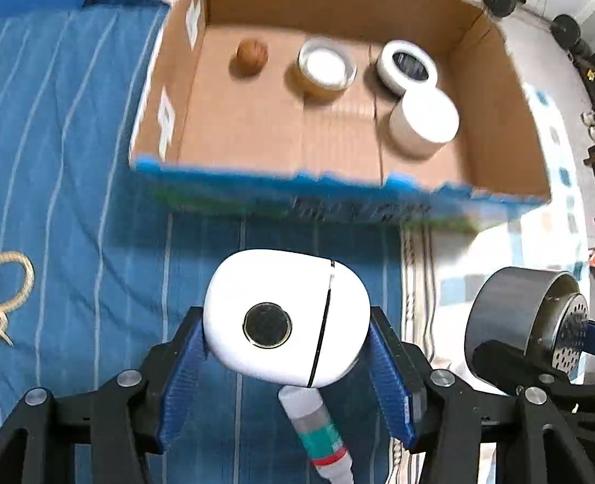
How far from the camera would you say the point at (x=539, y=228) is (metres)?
Close to 0.34m.
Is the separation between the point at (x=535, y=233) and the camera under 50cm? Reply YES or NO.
YES
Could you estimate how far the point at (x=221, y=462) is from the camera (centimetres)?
Its depth is about 24cm.
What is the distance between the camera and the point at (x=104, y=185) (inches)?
It's roughly 11in from the lens.
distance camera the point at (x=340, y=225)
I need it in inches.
The depth is 12in.
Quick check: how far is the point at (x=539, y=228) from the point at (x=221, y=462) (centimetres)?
roughly 44cm
